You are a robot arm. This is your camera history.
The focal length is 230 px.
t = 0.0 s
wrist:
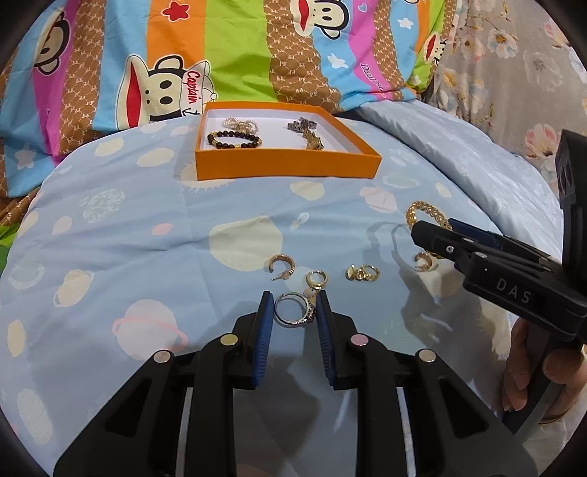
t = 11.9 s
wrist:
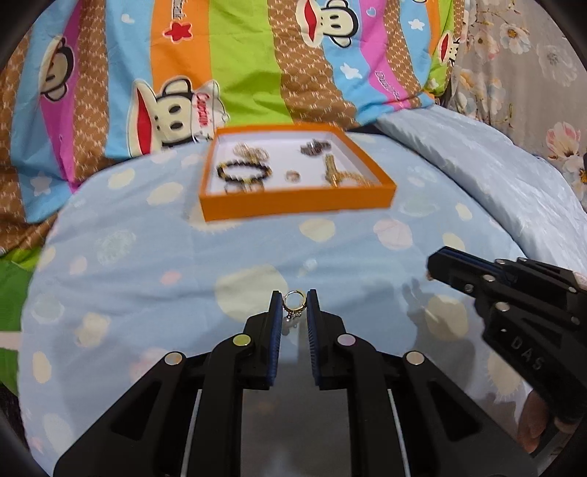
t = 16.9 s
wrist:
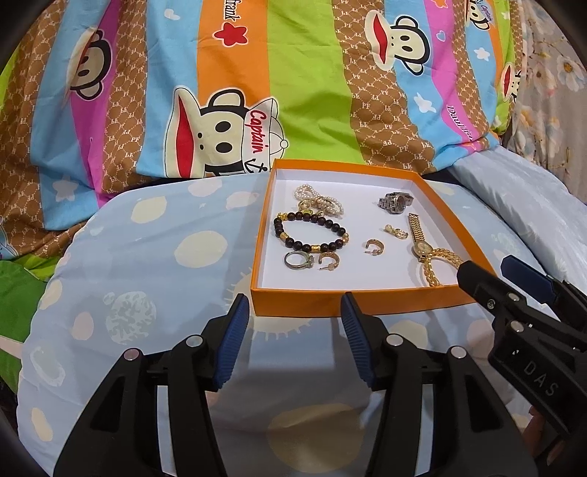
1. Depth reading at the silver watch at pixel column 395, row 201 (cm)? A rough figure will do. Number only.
25
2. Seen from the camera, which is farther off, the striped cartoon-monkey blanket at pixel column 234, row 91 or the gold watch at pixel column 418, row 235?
striped cartoon-monkey blanket
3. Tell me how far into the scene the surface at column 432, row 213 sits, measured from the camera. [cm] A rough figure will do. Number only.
25
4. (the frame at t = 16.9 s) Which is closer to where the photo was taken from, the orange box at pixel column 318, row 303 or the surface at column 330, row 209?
orange box at pixel column 318, row 303
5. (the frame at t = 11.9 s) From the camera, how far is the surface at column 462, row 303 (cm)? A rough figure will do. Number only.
16
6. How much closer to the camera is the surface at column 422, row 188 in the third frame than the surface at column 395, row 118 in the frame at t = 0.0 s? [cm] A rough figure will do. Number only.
15
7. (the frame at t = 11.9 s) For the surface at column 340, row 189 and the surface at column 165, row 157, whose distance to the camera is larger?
surface at column 165, row 157
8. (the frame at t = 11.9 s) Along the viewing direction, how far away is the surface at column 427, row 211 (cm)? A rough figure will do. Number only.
25
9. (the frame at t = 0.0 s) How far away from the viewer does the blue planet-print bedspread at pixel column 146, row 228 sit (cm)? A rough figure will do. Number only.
16
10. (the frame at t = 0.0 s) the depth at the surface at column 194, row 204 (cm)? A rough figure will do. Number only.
18
